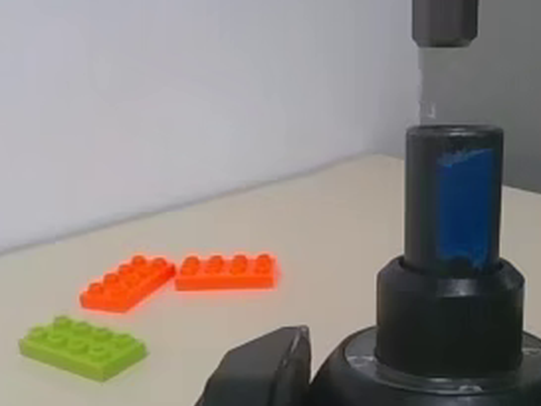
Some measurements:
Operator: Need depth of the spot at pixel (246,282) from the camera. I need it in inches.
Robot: 20.4
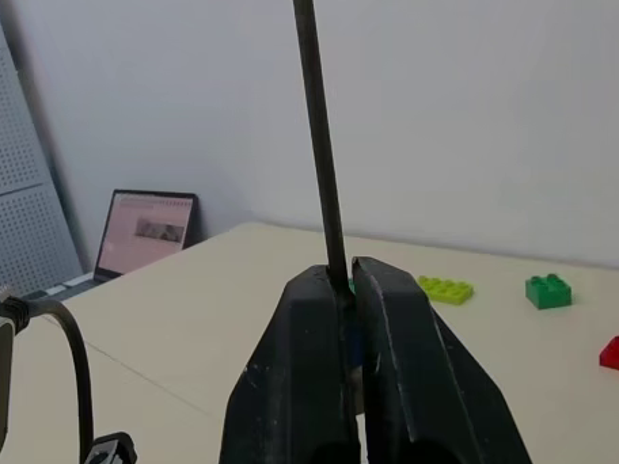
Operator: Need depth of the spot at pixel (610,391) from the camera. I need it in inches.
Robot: 15.5
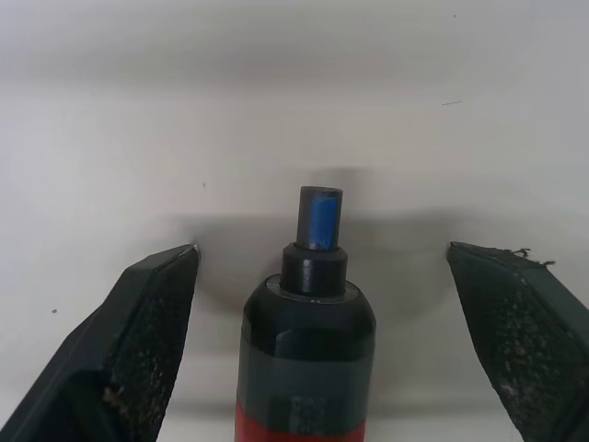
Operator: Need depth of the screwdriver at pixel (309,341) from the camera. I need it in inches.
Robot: 3.1
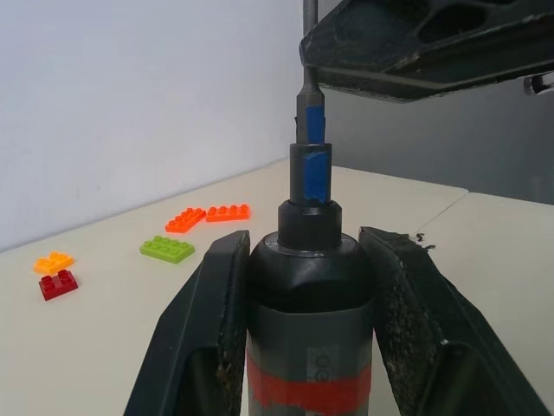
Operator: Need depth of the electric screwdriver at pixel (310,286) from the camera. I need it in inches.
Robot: 3.1
